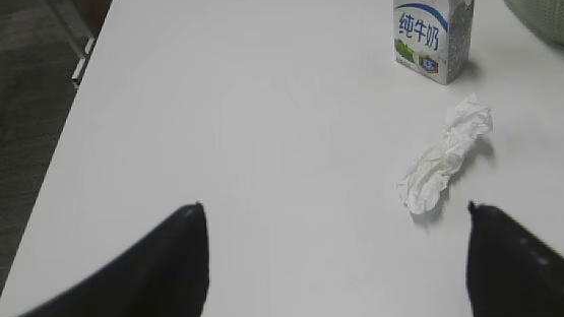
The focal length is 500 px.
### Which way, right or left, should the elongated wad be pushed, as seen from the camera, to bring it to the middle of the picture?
left

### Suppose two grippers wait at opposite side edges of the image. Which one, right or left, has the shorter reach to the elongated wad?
right

